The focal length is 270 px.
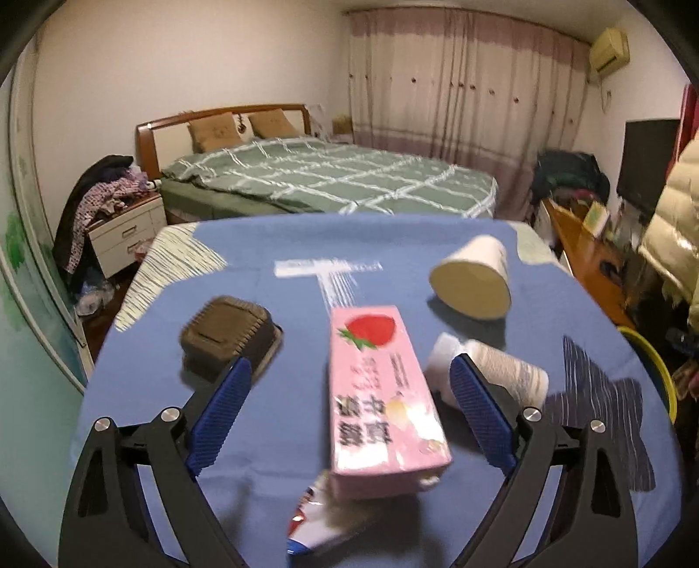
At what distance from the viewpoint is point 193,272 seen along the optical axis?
26.9 cm

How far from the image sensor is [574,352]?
19.7cm

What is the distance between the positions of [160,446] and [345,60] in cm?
387.1

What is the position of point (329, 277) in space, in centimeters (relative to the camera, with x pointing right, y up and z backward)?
(-1.8, 1.1, -27.9)

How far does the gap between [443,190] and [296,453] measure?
137.1 cm

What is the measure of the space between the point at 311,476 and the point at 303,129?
125.37 inches

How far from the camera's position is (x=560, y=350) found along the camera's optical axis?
20.2 centimetres

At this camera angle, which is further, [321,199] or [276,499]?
[321,199]

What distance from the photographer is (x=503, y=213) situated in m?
2.495

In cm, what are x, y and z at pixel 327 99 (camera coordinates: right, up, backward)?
(-23.7, 235.6, -275.6)

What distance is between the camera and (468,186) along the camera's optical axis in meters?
1.399

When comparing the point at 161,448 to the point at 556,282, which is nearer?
the point at 161,448

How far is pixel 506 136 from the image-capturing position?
2119mm

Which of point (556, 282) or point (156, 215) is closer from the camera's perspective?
point (556, 282)

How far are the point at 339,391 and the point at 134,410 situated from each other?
6.29 inches

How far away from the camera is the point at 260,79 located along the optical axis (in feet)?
6.314

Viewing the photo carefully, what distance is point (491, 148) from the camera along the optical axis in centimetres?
227.5

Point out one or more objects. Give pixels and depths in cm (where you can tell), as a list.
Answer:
- bottle [494,372]: 13.7 cm
- pink carton [385,406]: 11.3 cm
- black tray [230,341]: 16.7 cm
- blue cloth [262,297]
